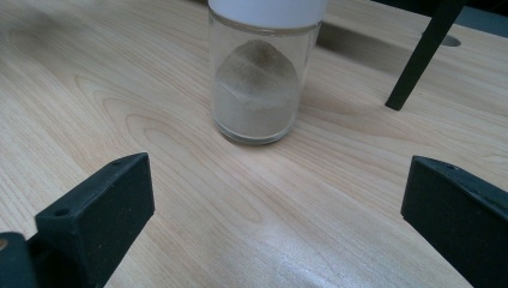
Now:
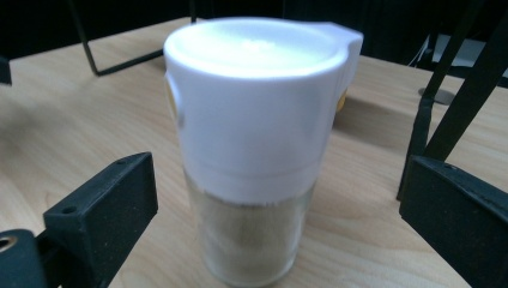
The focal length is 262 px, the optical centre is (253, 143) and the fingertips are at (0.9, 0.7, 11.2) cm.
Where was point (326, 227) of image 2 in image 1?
[320, 117]
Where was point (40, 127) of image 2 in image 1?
[62, 29]
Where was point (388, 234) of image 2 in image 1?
[374, 126]
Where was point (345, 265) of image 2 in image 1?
[334, 141]
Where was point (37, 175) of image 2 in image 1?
[65, 62]
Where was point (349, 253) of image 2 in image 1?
[338, 135]
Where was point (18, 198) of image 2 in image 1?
[50, 76]
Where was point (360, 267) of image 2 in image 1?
[346, 143]
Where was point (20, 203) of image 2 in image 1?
[53, 79]
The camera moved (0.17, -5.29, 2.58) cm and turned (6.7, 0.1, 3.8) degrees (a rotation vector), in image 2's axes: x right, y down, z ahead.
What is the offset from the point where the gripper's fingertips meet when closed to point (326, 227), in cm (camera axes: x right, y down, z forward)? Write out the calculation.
Same point in image 1: (320, 117)
Lens distortion: small
With the camera's turn undone = (320, 117) rotated by (-6.7, -0.1, -3.8) degrees = (318, 143)
Disparity in y = 143 - 227 = -84 px
Pixels from centre = 143 - 143 = 0 px
Depth = (focal length * move down - pixels from centre * move ahead) / disparity = (262 * (-5.29) - 0 * 2.58) / (-84) = (-1385.98 - 0) / (-84) = -1385.98 / (-84) = 16.5 cm
Right of the camera = (x - centre x) * depth / focal length = (326 - 253) * 16.5 / 262 = 4.6 cm
Down from the camera = (y - centre y) * depth / focal length = (227 - 143) * 16.5 / 262 = 5.3 cm
From the fingertips = (right, down, depth) - fingertips = (4.6, 5.3, 16.5) - (0.9, 0.7, 11.2) = (3.7, 4.6, 5.3) cm
Would the fingertips close on that exact spot? no
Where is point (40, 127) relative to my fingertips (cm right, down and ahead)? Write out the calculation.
Same point in image 1: (62, 29)
Lens distortion: small
With the camera's turn undone = (62, 29) rotated by (-6.7, -0.1, -3.8) degrees = (63, 76)
Disparity in y = 76 - 127 = -51 px
Pixels from centre = 76 - 143 = -67 px
Depth = (focal length * move down - pixels from centre * move ahead) / disparity = (262 * (-5.29) - (-67) * 2.58) / (-51) = (-1385.98 - (-172.86)) / (-51) = -1213.12 / (-51) = 23.8 cm
Right of the camera ≈ -19.6 cm
Down from the camera ≈ -1.5 cm
From the fingertips = (right, down, depth) - fingertips = (-19.6, -1.5, 23.8) - (0.9, 0.7, 11.2) = (-20.5, -2.2, 12.6) cm
Would the fingertips close on that exact spot? no
